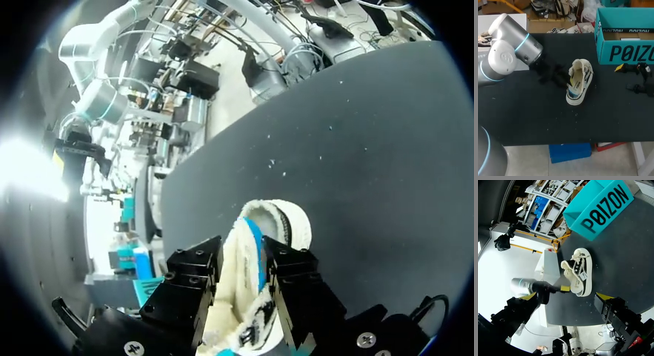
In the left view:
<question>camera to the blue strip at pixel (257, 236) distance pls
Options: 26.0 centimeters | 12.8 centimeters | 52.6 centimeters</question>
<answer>12.8 centimeters</answer>
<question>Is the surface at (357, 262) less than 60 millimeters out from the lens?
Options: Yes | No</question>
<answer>No</answer>
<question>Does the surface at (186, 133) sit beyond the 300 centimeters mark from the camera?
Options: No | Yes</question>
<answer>No</answer>
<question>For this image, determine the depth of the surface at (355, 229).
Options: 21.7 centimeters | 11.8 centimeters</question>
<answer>11.8 centimeters</answer>
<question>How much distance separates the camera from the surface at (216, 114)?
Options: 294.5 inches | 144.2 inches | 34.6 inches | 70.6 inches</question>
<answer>70.6 inches</answer>
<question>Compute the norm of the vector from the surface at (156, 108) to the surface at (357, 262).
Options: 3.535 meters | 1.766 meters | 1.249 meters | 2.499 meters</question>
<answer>2.499 meters</answer>
